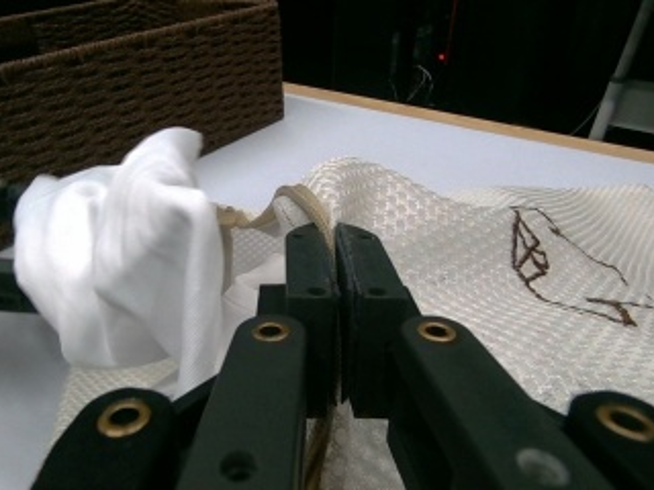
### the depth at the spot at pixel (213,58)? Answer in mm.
Depth: 400 millimetres.

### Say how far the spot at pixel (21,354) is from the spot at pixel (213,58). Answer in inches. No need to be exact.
About 12 inches.

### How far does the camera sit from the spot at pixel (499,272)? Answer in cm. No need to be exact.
Around 24 centimetres.

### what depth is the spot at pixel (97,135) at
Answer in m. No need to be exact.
Approximately 0.34 metres.

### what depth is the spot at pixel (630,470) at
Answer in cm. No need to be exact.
About 5 centimetres from the camera.

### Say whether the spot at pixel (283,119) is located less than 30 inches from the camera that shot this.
Yes

